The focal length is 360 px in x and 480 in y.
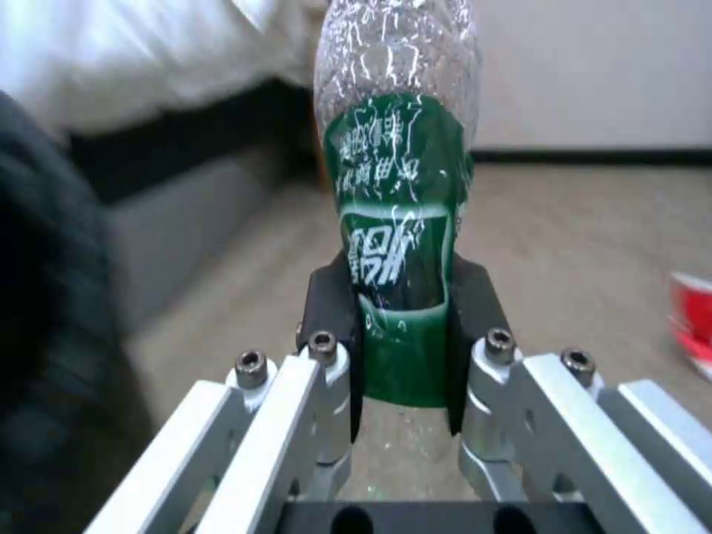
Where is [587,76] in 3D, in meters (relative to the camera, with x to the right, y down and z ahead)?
(0.692, -0.431, 1.078)

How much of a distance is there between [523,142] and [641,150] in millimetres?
330

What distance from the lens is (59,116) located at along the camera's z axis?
1.708ft

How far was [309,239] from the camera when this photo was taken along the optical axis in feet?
3.398

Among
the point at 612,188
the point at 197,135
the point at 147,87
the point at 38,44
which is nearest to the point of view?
the point at 38,44

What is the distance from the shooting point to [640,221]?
87.0 centimetres

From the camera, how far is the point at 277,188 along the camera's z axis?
3.893 feet

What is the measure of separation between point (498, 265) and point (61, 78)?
0.820 metres

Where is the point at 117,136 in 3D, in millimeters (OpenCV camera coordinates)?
(-427, -175, 638)

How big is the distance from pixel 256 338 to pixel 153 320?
22.2cm

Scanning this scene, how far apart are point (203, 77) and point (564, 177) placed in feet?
3.503

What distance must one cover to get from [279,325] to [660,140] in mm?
1154

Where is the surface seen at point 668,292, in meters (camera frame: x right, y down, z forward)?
(0.564, 0.035, 0.650)

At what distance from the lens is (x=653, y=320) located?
599 mm

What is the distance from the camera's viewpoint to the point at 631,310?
627 mm

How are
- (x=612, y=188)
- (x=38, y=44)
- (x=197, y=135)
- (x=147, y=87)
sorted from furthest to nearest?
(x=612, y=188) → (x=197, y=135) → (x=147, y=87) → (x=38, y=44)

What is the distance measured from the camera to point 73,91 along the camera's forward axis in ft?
1.744

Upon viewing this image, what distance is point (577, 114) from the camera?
112.3 cm

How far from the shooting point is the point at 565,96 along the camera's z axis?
1.122 m

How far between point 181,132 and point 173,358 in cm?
36.6

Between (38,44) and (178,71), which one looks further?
(178,71)

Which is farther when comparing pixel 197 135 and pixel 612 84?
pixel 612 84

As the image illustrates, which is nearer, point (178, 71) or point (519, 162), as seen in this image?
point (178, 71)
